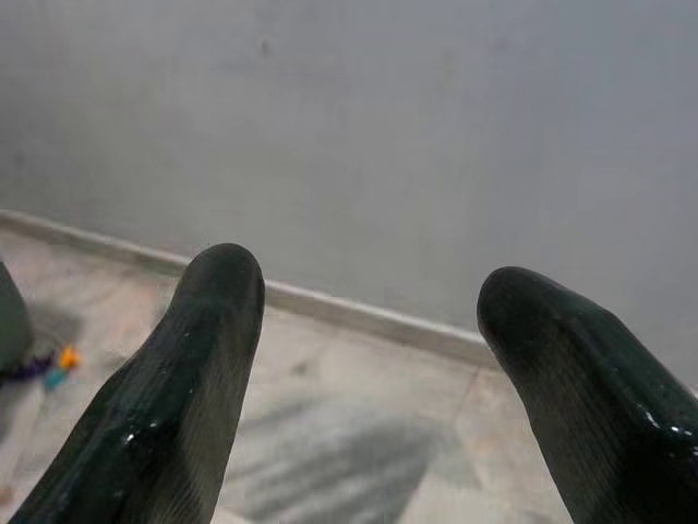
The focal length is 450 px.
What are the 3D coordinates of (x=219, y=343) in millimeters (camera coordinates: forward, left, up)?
(68, 20, -12)

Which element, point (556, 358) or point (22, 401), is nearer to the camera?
point (556, 358)

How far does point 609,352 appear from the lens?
0.065 meters

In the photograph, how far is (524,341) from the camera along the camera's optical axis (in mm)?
86

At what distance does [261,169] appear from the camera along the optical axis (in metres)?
0.931

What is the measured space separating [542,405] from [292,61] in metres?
0.824

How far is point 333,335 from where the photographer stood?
1.118 m

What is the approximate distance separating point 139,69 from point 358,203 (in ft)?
1.703

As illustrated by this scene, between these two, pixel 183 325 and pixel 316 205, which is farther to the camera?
pixel 316 205

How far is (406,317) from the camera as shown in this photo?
103.9 cm

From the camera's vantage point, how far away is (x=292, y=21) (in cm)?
76.3

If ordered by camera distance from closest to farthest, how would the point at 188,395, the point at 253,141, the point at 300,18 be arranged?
the point at 188,395 < the point at 300,18 < the point at 253,141

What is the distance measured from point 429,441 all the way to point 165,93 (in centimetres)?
89.3

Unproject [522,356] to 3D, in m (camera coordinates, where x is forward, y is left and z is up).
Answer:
(0.087, -0.033, -0.018)

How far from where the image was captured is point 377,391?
3.246ft

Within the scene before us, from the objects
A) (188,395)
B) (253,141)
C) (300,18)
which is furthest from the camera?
(253,141)

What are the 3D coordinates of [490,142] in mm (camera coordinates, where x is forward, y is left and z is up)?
(765, -236, 209)

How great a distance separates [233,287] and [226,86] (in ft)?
2.844

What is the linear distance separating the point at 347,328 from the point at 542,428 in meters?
1.062

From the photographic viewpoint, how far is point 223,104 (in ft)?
2.856

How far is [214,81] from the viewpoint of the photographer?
0.848 m

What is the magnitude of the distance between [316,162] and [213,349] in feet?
2.756

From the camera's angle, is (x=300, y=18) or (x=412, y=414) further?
(x=412, y=414)
